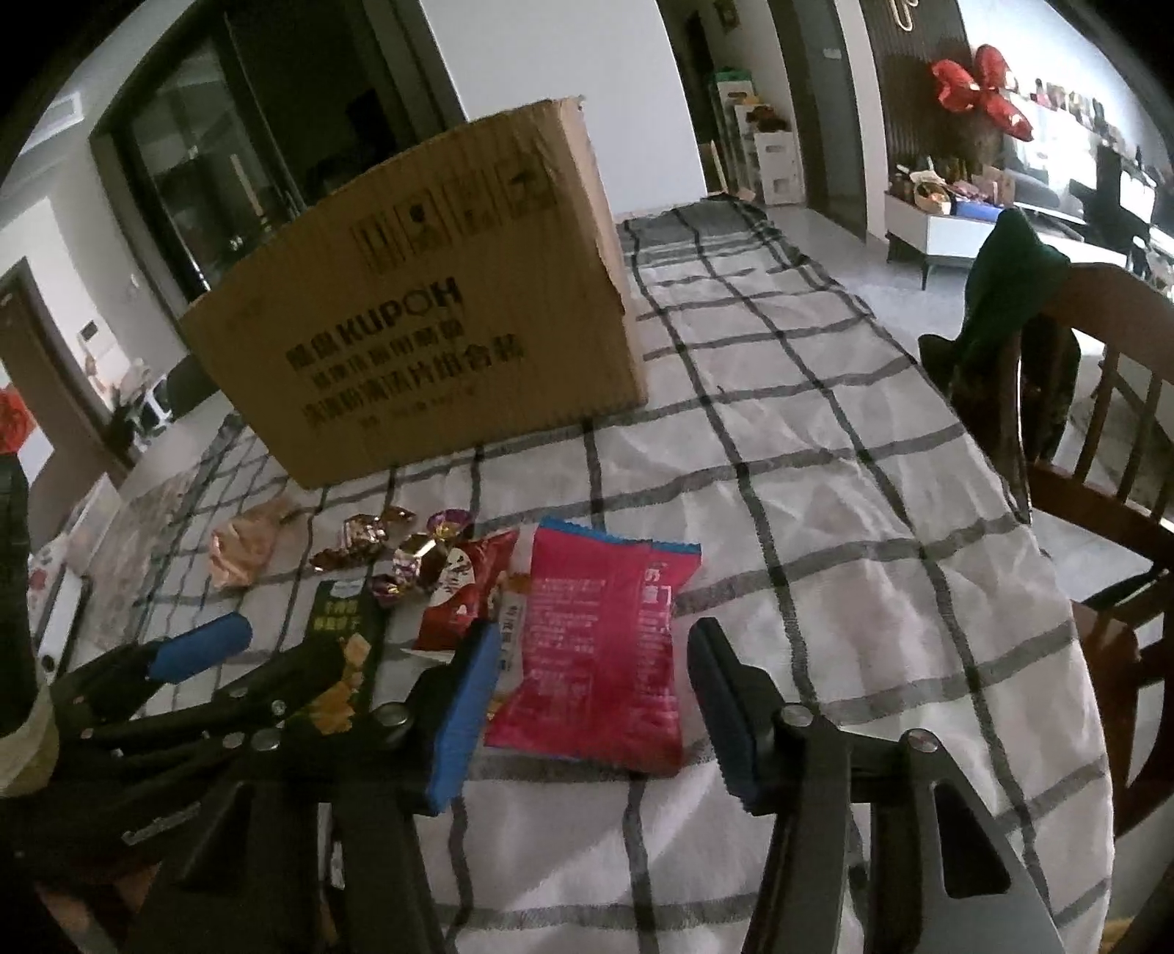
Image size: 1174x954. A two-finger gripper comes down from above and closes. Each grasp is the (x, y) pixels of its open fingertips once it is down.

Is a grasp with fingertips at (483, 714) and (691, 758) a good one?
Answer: No

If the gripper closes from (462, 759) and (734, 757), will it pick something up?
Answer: No

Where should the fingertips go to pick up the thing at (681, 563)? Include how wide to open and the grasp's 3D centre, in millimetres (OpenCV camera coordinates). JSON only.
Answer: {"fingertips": [[511, 636], [715, 649]], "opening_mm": 68, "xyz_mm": [4, 44, 138]}

